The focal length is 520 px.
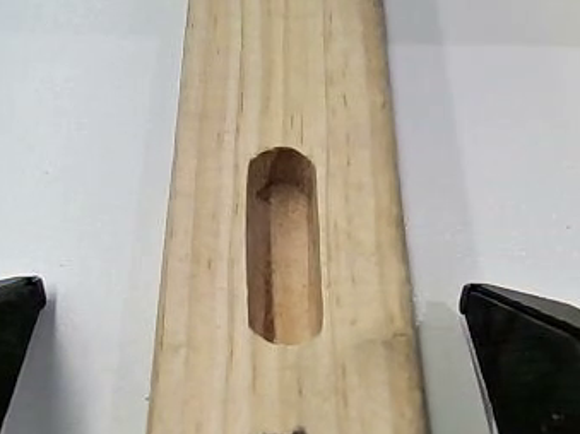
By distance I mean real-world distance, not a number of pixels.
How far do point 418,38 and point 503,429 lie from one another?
94 millimetres

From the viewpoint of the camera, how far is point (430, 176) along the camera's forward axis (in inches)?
4.51

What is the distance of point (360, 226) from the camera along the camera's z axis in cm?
8.0

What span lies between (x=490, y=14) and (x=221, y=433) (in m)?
0.127

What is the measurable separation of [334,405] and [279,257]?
0.077 ft

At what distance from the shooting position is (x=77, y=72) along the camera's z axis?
12.1cm

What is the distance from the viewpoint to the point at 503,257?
10.8 cm

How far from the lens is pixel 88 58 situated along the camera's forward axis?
124 millimetres

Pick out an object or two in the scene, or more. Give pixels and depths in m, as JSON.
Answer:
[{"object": "loose leg", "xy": [283, 62], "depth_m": 0.093}]

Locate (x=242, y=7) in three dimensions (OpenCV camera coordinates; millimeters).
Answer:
(-9, -39, 101)

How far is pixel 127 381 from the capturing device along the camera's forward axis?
0.090 meters

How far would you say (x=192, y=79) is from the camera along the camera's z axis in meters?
0.093

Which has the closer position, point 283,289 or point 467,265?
point 283,289

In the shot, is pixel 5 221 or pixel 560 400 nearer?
pixel 560 400

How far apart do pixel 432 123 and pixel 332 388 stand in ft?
0.243

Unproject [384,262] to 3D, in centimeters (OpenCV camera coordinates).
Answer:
(1.4, 0.7, 7.9)

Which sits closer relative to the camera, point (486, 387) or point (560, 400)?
point (560, 400)

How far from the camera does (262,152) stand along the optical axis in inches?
3.27
